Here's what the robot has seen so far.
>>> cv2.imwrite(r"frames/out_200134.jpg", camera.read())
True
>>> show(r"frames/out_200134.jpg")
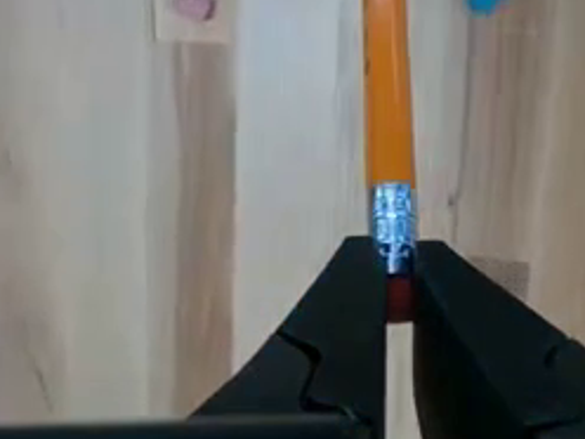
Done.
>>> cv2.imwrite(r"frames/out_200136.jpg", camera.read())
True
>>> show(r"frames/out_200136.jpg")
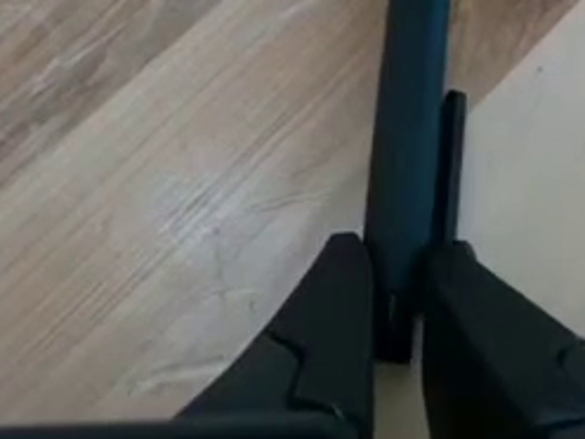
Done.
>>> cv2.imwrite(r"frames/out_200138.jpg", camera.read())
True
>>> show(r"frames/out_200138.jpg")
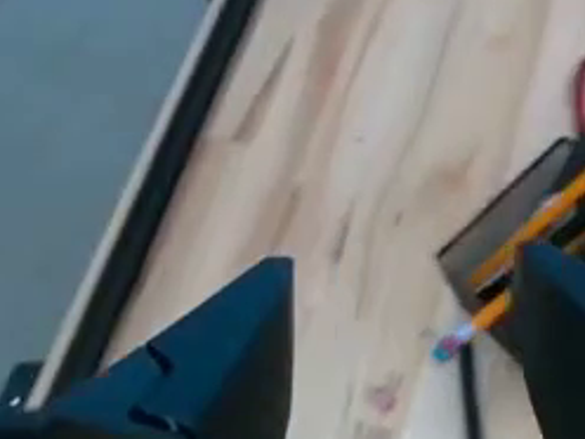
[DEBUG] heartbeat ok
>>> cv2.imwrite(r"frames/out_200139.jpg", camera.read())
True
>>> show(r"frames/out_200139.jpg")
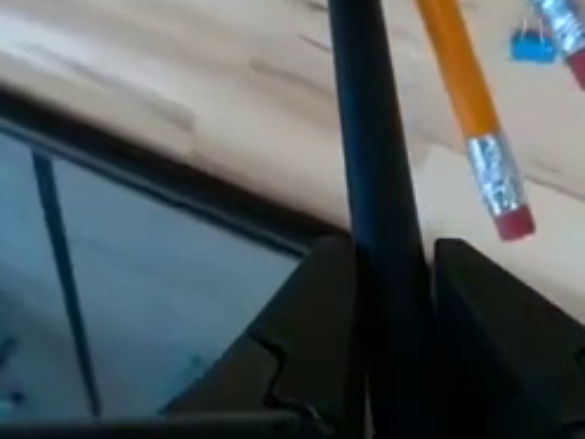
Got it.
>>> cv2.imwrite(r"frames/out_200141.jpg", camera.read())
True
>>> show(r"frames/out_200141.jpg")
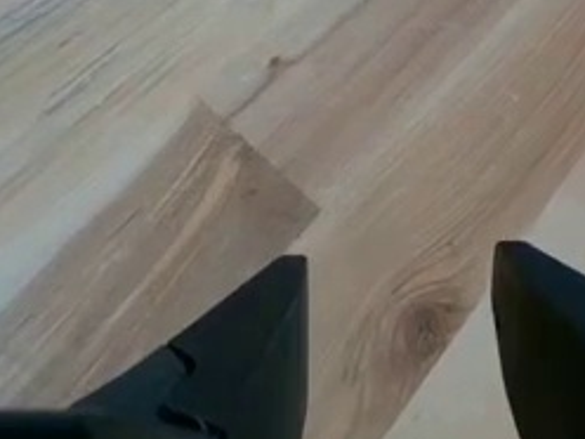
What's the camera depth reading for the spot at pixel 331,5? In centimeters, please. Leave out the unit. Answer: 21.2
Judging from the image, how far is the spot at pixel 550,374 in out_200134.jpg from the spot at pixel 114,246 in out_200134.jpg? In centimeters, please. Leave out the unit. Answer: 32.3
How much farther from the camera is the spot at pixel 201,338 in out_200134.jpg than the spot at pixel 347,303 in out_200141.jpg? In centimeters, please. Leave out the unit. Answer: 19.5
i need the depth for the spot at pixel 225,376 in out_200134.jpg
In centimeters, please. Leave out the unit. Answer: 37.8
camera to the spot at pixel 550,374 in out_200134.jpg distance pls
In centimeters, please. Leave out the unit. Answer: 6.7
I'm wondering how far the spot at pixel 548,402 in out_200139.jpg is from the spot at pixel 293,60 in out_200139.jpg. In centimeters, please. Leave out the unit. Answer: 28.1
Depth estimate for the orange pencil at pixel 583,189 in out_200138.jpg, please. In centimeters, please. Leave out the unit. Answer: 38.7
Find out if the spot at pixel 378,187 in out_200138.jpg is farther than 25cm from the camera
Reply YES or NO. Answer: YES.
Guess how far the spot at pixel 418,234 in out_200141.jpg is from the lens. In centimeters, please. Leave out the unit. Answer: 19.2
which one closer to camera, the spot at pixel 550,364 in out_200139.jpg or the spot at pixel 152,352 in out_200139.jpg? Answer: spot at pixel 550,364 in out_200139.jpg
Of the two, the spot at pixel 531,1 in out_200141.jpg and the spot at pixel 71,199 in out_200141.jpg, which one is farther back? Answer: spot at pixel 531,1 in out_200141.jpg
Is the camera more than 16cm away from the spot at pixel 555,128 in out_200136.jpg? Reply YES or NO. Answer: NO.
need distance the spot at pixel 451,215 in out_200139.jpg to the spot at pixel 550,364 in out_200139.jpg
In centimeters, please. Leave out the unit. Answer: 31.3
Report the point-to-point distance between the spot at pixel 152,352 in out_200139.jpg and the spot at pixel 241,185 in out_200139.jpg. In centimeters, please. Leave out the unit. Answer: 291.5
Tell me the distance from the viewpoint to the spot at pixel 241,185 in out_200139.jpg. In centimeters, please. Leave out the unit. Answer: 42.6
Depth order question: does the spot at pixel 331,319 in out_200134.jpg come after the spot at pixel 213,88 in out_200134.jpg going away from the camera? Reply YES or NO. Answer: NO.
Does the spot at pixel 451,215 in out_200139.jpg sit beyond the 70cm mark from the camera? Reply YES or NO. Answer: NO.
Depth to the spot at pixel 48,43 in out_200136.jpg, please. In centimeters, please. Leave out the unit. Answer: 12.7
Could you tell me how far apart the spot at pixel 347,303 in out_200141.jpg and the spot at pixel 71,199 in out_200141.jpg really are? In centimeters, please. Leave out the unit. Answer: 6.6
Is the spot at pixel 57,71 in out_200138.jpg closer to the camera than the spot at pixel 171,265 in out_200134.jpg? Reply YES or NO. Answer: NO.
